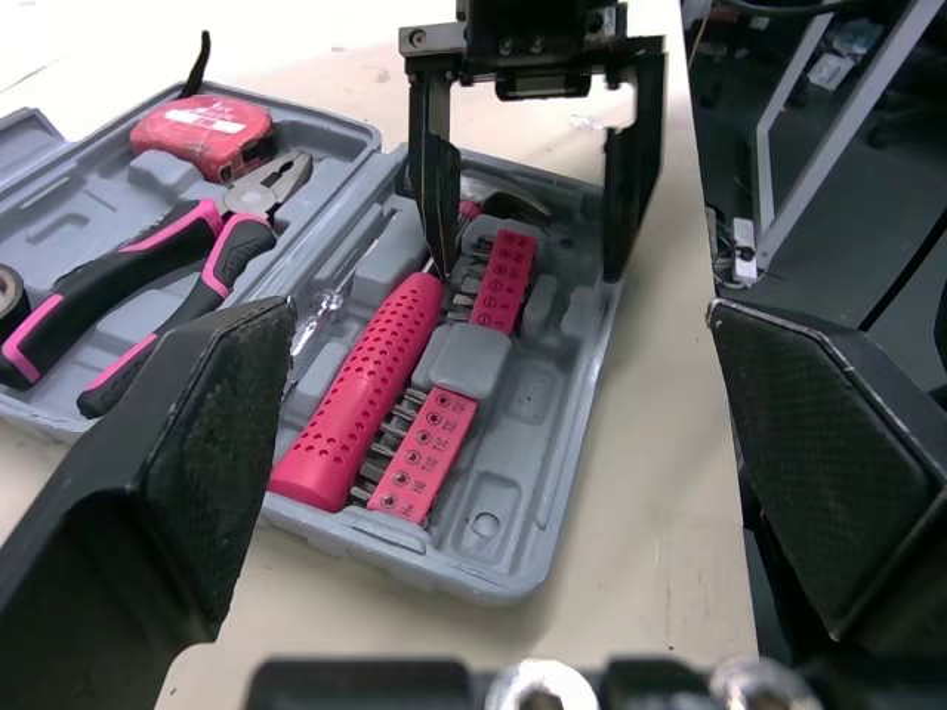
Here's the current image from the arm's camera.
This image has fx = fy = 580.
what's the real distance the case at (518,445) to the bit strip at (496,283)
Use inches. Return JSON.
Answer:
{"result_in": 2.7}
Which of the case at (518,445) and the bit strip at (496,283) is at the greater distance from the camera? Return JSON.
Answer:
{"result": "bit strip"}
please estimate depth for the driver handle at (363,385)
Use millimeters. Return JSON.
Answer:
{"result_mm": 185}
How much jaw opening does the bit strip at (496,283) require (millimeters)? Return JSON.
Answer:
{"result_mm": 17}
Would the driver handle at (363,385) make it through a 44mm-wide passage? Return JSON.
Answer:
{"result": true}
